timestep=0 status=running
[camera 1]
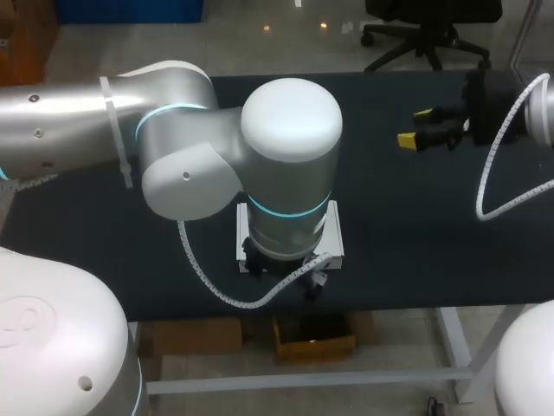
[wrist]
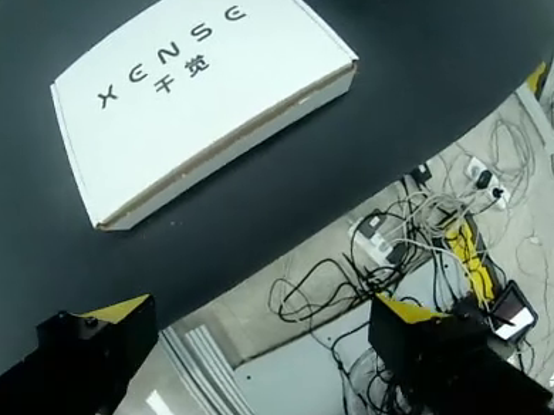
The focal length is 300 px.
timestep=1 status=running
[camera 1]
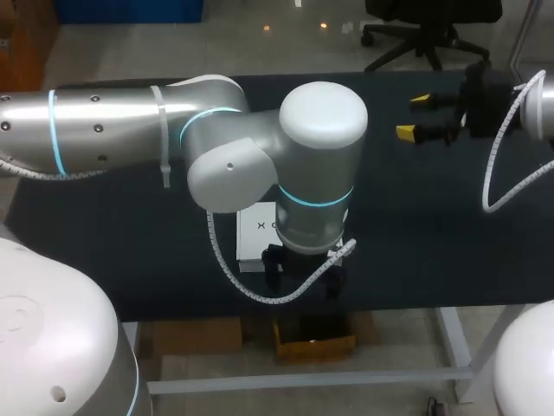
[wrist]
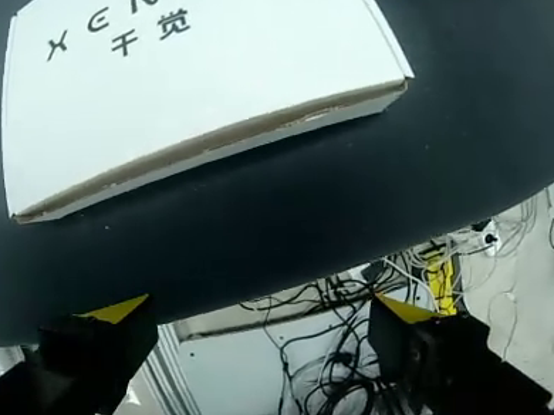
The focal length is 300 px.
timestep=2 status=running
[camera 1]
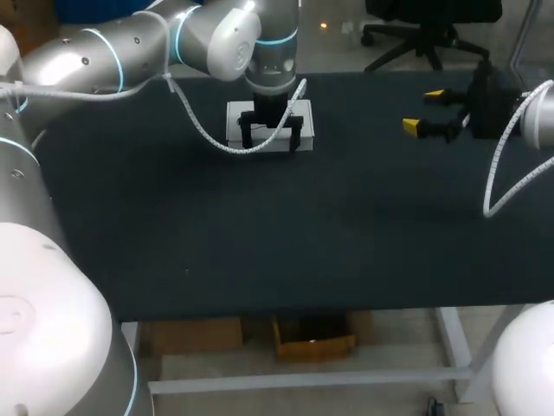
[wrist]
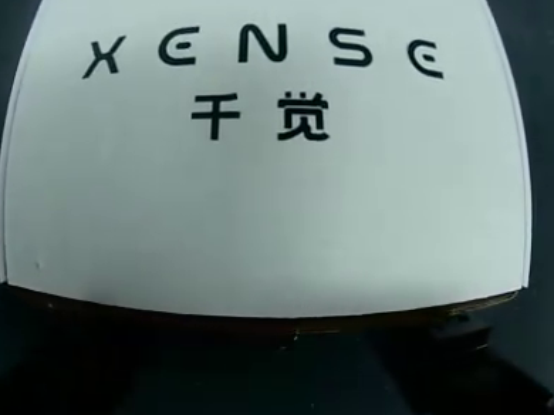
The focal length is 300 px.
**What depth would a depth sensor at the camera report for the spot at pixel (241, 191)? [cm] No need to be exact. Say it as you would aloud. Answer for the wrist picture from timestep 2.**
eight centimetres

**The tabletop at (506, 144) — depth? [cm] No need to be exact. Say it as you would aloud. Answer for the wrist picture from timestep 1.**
fifteen centimetres

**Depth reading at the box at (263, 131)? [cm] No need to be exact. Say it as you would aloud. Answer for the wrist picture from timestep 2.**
eight centimetres

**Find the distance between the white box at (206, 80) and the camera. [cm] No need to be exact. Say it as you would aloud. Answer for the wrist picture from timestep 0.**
seventeen centimetres

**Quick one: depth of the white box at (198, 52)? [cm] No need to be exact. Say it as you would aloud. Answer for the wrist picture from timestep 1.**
ten centimetres

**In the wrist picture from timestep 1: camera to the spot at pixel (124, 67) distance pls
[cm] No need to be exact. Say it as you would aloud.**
ten centimetres

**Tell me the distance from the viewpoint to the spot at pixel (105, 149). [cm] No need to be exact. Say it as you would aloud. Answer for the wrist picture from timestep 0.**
seventeen centimetres

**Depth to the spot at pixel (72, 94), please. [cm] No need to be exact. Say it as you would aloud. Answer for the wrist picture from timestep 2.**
eight centimetres

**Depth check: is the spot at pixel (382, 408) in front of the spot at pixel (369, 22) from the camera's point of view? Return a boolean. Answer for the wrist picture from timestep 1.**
false

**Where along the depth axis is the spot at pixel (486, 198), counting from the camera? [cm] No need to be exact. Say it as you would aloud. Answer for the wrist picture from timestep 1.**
fifteen centimetres

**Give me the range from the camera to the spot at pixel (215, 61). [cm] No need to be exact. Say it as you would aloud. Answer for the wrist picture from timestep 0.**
seventeen centimetres

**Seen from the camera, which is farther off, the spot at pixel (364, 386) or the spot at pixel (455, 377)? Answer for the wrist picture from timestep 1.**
the spot at pixel (364, 386)

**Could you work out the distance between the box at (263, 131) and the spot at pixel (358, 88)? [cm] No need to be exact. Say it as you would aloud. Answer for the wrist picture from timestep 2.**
three centimetres

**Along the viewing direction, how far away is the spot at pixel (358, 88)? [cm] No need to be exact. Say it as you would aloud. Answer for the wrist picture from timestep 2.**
eight centimetres

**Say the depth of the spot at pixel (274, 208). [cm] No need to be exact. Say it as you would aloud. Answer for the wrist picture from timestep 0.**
twenty-one centimetres

